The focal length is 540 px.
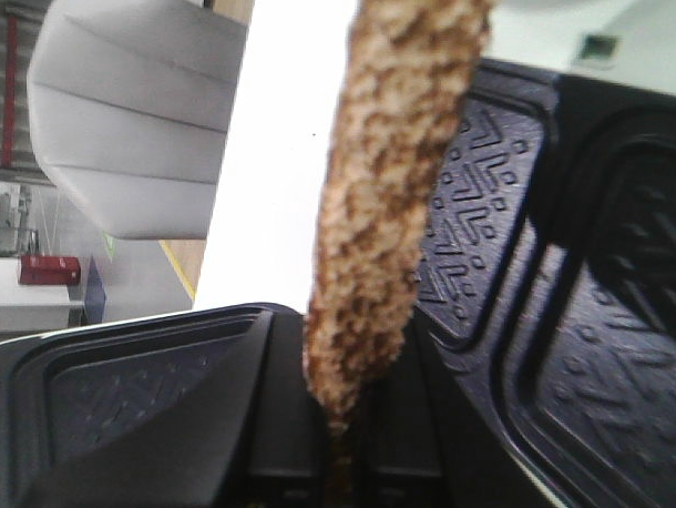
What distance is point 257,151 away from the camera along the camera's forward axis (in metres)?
0.557

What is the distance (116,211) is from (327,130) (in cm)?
76.5

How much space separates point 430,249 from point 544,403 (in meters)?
0.087

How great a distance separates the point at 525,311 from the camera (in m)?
0.213

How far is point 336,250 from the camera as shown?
0.074m

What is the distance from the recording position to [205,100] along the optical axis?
3.657 feet

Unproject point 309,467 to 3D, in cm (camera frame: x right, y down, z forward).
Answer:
(-0.4, 2.9, 7.6)

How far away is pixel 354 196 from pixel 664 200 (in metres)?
0.145

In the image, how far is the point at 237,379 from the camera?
0.087m

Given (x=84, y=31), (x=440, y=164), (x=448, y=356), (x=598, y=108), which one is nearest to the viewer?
(x=440, y=164)

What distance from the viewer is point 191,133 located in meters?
1.154

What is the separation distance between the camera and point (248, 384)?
8.5cm

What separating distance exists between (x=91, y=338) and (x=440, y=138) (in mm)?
243

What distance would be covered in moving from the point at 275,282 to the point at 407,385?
423 millimetres

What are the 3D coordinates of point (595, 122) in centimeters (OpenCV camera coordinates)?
(9.0, -4.6, 18.9)

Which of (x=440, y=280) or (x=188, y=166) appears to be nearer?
(x=440, y=280)

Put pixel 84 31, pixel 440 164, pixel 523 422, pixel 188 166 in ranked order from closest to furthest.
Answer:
pixel 440 164 < pixel 523 422 < pixel 84 31 < pixel 188 166

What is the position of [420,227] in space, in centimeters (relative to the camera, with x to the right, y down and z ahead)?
(1.1, -0.4, 7.4)

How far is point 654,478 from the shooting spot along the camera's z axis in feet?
0.565

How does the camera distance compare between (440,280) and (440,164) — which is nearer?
(440,164)

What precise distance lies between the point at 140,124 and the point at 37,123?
18.6 cm

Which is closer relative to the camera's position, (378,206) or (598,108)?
(378,206)

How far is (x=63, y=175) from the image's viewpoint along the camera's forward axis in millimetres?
1073
